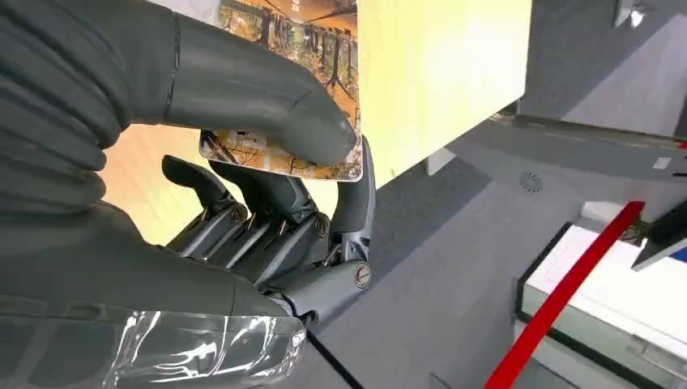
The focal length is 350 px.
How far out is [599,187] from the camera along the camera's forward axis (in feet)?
3.85

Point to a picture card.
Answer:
[335,58]

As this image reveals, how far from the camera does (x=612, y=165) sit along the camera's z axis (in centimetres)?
111.1

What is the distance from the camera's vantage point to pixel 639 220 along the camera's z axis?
111.8 cm
